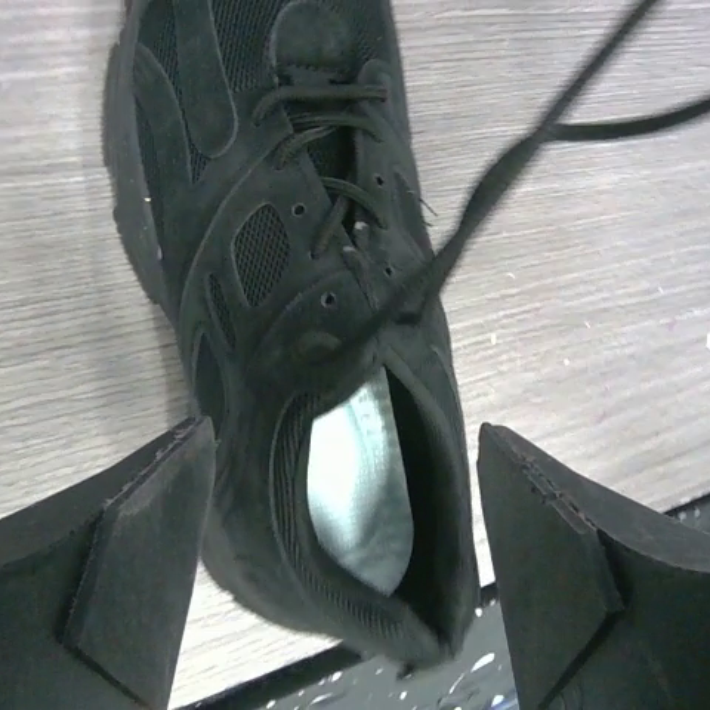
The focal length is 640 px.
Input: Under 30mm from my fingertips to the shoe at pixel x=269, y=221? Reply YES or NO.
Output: NO.
